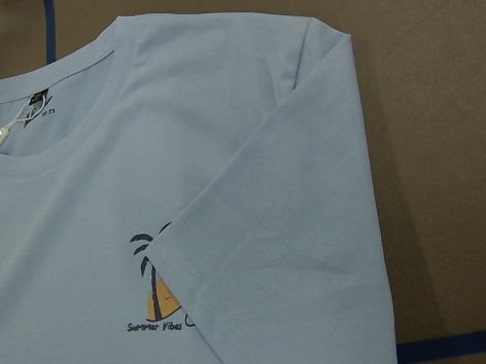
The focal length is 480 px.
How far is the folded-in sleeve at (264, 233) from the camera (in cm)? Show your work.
Real span ≈ 14.7 cm
Opposite edges: (148, 251), (376, 216)
Span in the image = √((376 - 148)² + (251 - 216)²) = 231 px
Depth = focal length × real span / span in the image = 480 × 14.7 / 231 = 30.5 cm
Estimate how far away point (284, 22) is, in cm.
32.9
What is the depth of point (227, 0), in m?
0.356
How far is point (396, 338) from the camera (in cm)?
24.9
